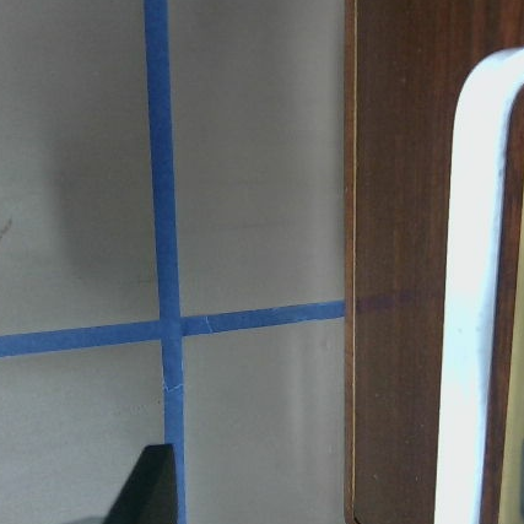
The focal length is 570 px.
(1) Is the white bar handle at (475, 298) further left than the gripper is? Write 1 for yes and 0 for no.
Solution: 0
